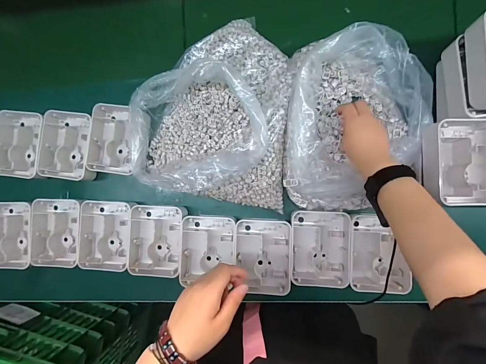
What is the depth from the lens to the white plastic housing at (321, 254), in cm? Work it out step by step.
Edges: (320, 211), (320, 287)
Physical size across the line of sight: about 13.4 cm
Apparent size = 287 - 211 = 76 px
Focal length: about 270 px
Distance from the camera = focal length * physical size / apparent size = 270 * 13.4 / 76 = 47.6 cm
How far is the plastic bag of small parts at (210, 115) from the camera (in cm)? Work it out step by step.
Edges: (238, 19), (238, 204)
Physical size across the line of sight: about 32.4 cm
Apparent size = 204 - 19 = 185 px
Distance from the camera = focal length * physical size / apparent size = 270 * 32.4 / 185 = 47.3 cm
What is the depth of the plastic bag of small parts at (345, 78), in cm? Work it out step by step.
Edges: (357, 22), (357, 210)
Physical size across the line of sight: about 30.6 cm
Apparent size = 210 - 22 = 188 px
Distance from the camera = focal length * physical size / apparent size = 270 * 30.6 / 188 = 43.9 cm
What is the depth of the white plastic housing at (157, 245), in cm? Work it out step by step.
Edges: (157, 205), (157, 277)
Physical size across the line of sight: about 13.5 cm
Apparent size = 277 - 205 = 72 px
Distance from the camera = focal length * physical size / apparent size = 270 * 13.5 / 72 = 50.6 cm
